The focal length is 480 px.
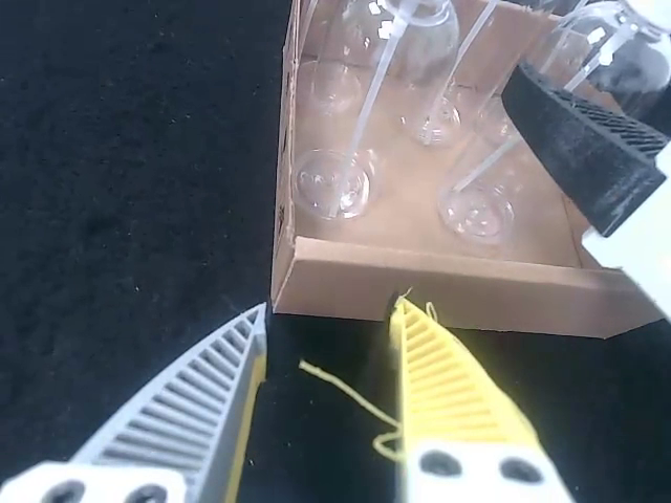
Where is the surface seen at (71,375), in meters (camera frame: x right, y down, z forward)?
(-0.083, 0.042, 0.157)

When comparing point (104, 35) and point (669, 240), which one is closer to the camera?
point (669, 240)

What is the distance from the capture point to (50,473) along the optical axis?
0.231ft

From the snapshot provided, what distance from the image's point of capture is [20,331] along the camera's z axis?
0.161m

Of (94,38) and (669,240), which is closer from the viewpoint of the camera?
(669,240)

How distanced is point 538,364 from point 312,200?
0.114m

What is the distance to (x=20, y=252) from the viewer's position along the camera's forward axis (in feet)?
0.570

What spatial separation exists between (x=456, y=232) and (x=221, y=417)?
155mm

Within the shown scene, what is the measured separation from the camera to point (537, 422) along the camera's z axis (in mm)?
184

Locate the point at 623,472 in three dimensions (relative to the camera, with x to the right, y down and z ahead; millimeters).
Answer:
(114, 86, 182)

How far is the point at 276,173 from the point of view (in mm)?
215

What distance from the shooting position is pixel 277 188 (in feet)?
0.673

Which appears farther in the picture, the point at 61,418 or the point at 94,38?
the point at 94,38

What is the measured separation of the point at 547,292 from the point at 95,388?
148 mm

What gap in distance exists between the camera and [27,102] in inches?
8.14

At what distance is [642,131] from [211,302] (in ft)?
0.511

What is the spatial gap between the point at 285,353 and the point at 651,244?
11.9 centimetres

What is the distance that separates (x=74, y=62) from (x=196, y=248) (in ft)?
0.374

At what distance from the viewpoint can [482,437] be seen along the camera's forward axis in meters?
0.084

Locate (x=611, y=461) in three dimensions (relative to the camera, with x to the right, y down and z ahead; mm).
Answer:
(110, 82, 183)

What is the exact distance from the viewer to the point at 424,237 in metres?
0.212
